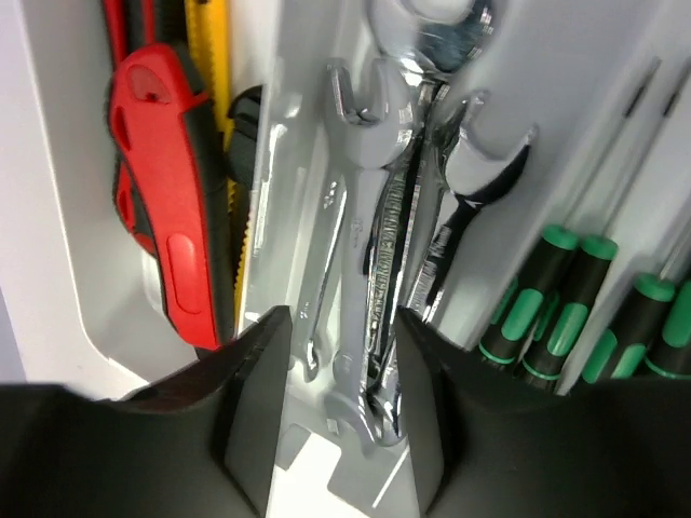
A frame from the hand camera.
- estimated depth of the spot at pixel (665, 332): 0.123 meters
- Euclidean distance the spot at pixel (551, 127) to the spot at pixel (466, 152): 0.024 meters
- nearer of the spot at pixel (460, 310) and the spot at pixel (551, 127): the spot at pixel (551, 127)
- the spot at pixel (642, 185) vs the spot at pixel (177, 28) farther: the spot at pixel (177, 28)
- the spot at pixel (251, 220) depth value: 0.142 meters
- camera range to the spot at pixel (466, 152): 0.131 meters
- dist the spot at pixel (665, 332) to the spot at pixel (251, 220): 0.131 meters
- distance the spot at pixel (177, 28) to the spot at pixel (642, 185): 0.159 meters
